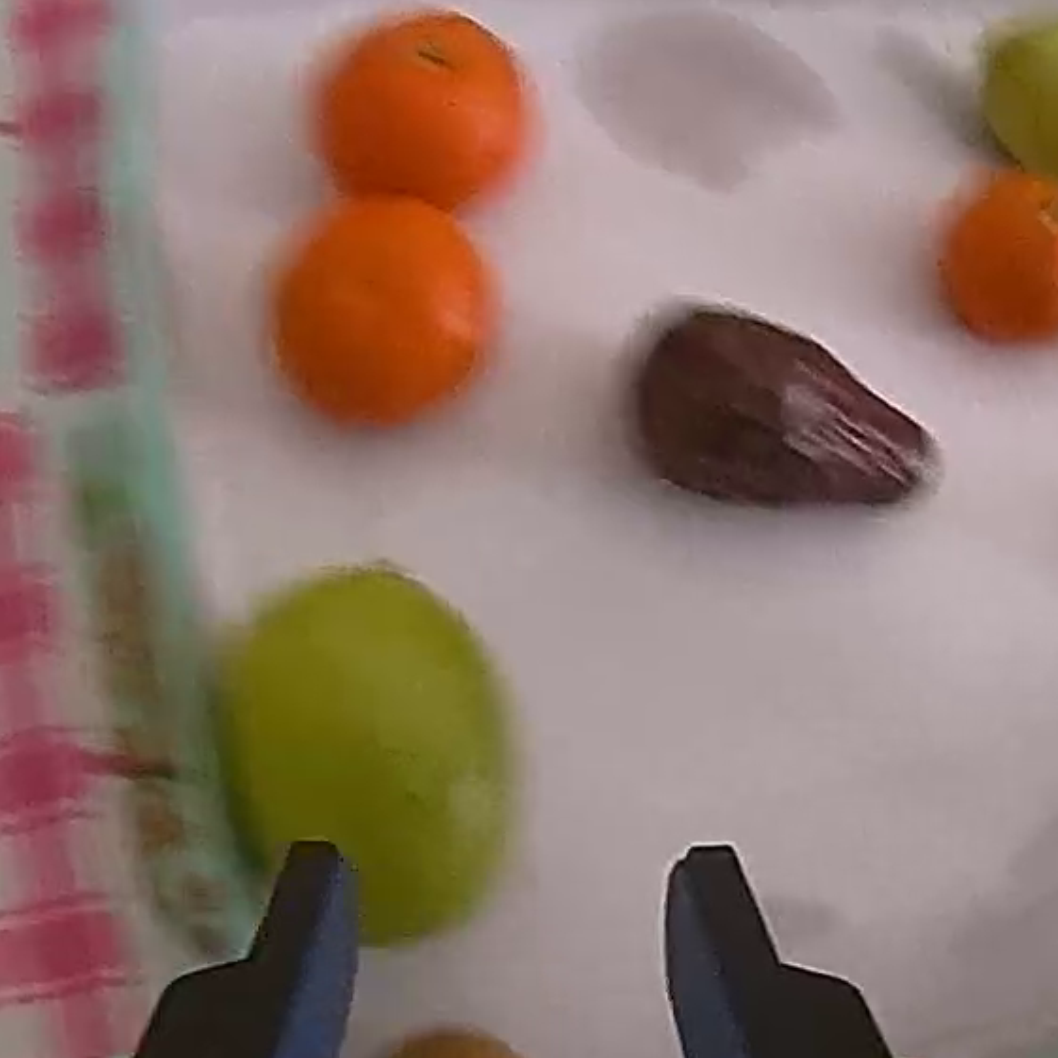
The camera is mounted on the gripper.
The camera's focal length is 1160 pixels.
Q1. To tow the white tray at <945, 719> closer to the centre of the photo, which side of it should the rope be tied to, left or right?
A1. Left

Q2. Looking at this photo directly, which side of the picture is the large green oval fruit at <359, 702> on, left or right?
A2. Left

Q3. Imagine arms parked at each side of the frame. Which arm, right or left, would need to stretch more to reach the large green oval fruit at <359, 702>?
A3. Right

